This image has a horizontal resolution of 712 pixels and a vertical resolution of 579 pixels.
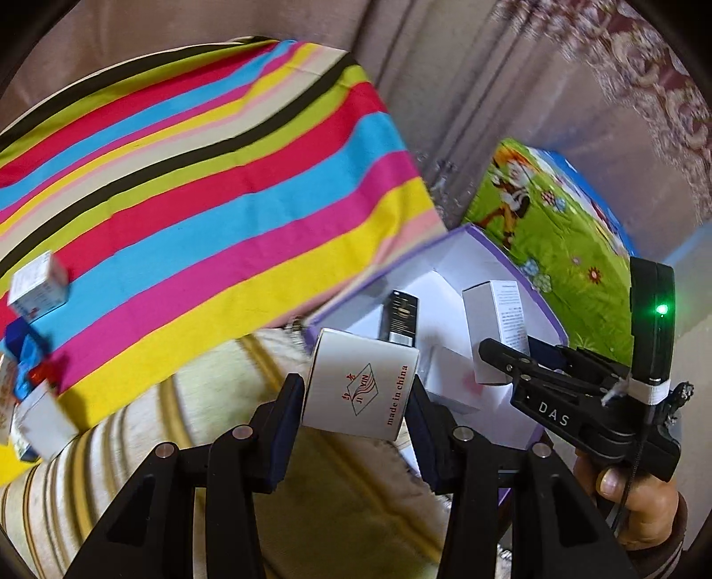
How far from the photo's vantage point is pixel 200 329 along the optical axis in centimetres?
18.8

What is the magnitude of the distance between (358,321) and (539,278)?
1.526ft

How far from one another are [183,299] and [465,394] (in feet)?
1.050

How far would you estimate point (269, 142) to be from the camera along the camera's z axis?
32.0 centimetres

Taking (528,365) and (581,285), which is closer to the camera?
(528,365)

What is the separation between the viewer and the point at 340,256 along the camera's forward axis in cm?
26.1

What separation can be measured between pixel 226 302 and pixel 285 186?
0.532 feet

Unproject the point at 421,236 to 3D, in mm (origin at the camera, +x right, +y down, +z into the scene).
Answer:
(81, -83, 304)

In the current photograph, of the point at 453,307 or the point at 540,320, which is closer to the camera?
the point at 540,320

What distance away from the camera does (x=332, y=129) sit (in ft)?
1.012

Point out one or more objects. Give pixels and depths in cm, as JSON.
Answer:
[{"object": "cloth", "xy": [200, 177], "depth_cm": 26.9}, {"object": "white box", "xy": [360, 389], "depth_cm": 10.3}]

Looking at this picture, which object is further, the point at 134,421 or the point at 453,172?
the point at 453,172

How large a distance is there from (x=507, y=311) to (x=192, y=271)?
263mm

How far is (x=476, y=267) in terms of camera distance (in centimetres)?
38.4

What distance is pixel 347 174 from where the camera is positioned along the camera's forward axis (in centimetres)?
29.5

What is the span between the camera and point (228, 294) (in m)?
0.210

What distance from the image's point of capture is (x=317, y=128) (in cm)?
31.5

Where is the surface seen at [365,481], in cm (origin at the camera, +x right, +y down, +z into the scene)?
(0.7, 8.1, 11.0)
